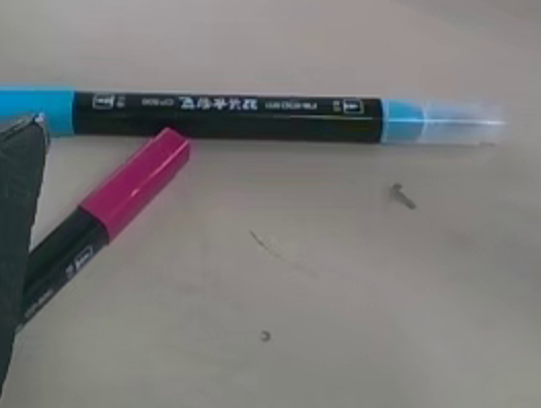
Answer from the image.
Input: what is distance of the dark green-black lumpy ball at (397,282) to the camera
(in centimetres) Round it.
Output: dark green-black lumpy ball not found
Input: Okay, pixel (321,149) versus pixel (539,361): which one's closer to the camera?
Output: pixel (539,361)
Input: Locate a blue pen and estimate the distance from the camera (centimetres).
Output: (227,112), 21 cm
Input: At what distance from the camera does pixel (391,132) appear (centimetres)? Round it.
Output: 21
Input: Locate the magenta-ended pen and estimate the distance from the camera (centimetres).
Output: (114,205), 19 cm
